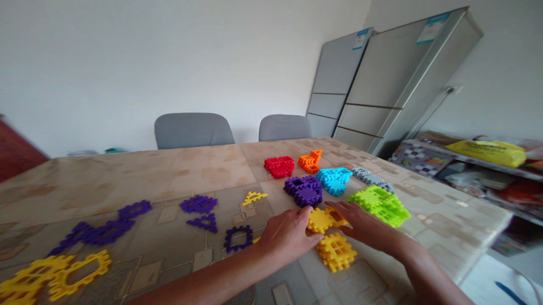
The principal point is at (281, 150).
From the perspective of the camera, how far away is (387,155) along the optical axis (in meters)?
1.78

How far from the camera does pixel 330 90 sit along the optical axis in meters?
1.54

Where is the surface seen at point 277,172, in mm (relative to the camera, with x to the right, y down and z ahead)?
(-15, 102, 469)

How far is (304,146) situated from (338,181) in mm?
377

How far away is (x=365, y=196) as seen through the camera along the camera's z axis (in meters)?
0.34

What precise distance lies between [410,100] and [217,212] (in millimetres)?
1560

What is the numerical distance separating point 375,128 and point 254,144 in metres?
1.18

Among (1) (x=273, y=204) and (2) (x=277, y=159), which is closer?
(1) (x=273, y=204)

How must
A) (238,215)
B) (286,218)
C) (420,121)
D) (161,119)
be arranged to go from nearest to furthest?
(286,218), (238,215), (161,119), (420,121)

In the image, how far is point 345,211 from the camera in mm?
278

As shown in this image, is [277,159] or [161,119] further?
[161,119]

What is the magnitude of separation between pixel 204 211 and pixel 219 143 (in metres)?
0.68

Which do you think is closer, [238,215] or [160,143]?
[238,215]

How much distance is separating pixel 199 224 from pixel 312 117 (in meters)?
1.94

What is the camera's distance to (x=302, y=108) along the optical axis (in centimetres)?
199.1

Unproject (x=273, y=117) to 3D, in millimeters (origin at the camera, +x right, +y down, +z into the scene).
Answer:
(-61, -318, 949)

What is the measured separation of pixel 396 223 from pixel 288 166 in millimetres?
338

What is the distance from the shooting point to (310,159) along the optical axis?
1.800 feet

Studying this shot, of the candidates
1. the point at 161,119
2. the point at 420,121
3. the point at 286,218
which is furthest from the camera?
the point at 420,121

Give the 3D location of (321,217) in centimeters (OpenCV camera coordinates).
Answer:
(8.9, 19.7, 29.8)

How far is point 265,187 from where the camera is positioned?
0.42m

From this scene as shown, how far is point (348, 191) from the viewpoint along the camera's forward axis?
43.0cm

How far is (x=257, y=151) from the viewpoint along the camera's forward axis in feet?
2.18
